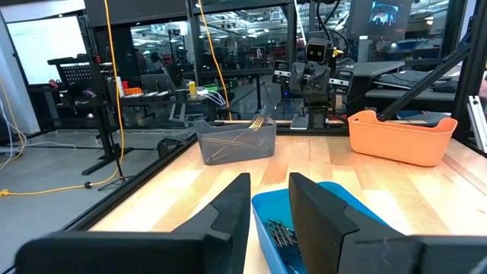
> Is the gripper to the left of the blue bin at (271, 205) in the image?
Yes
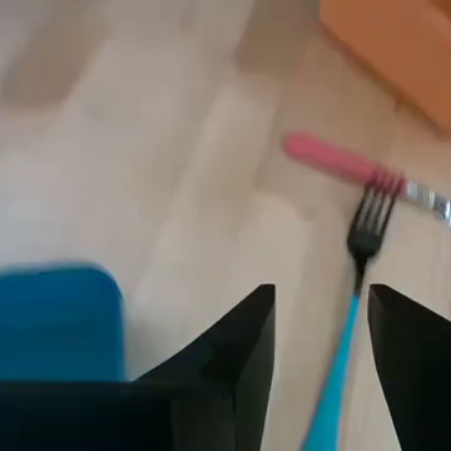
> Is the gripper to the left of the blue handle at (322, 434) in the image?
Yes
